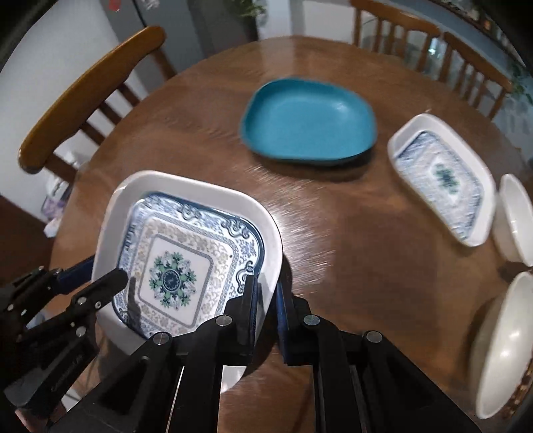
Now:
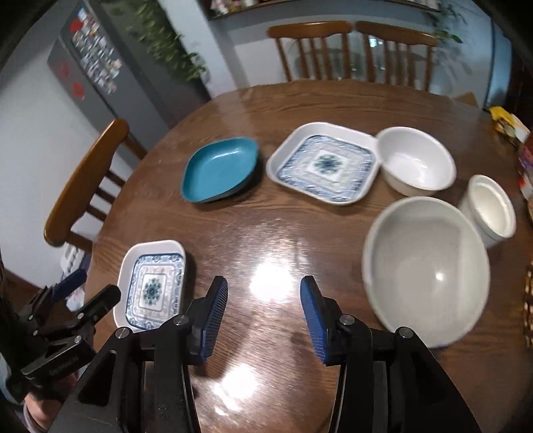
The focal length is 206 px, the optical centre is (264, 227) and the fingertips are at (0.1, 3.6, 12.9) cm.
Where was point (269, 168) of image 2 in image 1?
[391, 151]
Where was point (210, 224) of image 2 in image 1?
[282, 198]
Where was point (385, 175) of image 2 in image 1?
[497, 224]
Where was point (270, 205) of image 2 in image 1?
[383, 204]
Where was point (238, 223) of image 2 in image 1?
[335, 214]
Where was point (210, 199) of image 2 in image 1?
[292, 159]
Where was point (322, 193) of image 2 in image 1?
[442, 214]
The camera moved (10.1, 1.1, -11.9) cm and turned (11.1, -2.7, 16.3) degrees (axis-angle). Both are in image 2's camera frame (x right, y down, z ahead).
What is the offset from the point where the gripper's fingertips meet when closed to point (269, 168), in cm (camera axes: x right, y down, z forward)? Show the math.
Same point in image 1: (391, 151)
Lens distortion: too large to triangulate
Estimated depth ~ 29.1 cm
Right of the camera ~ 0.7 cm
Down from the camera ~ -8.7 cm
From the fingertips = (right, down, depth) - fingertips = (0.7, -8.7, 29.1) - (0.1, 3.6, 12.9) = (0.6, -12.3, 16.2) cm
Would closing now pinch that exact spot? no
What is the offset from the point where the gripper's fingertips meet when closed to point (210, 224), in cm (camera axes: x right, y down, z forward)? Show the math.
Same point in image 1: (282, 198)
Lens distortion: small
Without the rotation = (282, 198) rotated by (-11.1, 2.7, -16.3) degrees = (288, 232)
Parallax in x = 288 - 210 = 78 px
Pixels from centre = 288 - 264 = 24 px
Depth = (focal length * move right - pixels from centre * move ahead) / parallax = (206 * 10.1 - 24 * (-11.9)) / 78 = (2080.6 - (-285.6)) / 78 = 2366.2 / 78 = 30.3 cm
Right of the camera = (x - centre x) * depth / focal length = (210 - 264) * 30.3 / 206 = -7.9 cm
Down from the camera = (y - centre y) * depth / focal length = (224 - 227) * 30.3 / 206 = -0.4 cm
From the fingertips = (right, down, depth) - fingertips = (-7.9, -0.4, 30.3) - (0.1, 3.6, 12.9) = (-8.0, -4.0, 17.4) cm
Would closing now pinch that exact spot? no
